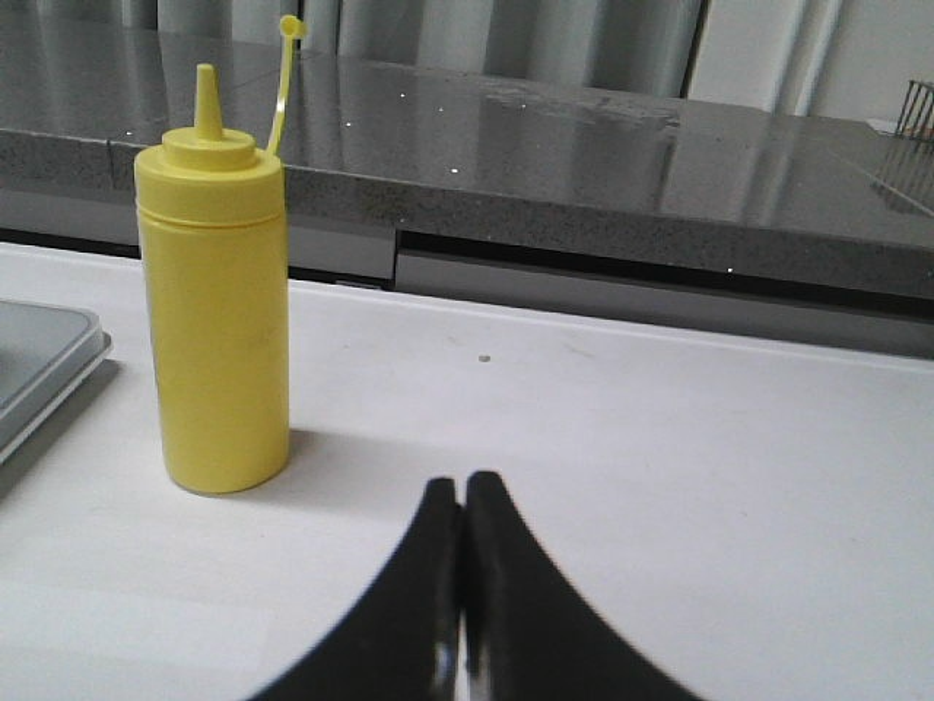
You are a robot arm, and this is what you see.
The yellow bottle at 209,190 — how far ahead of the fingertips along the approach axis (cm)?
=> 19.4 centimetres
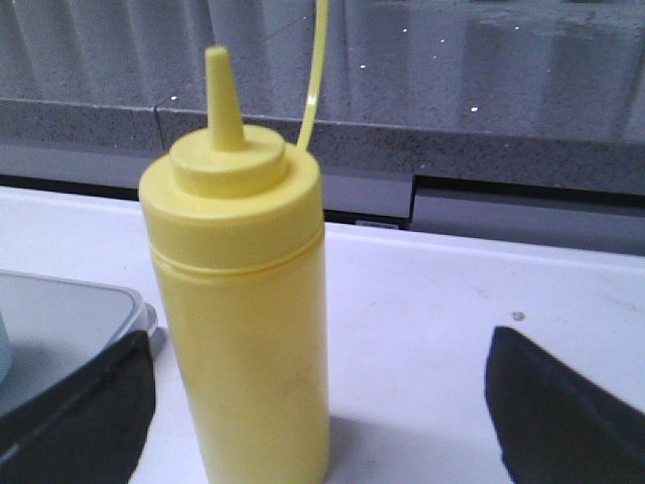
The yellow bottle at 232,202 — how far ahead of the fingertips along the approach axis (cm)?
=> 4.4 centimetres
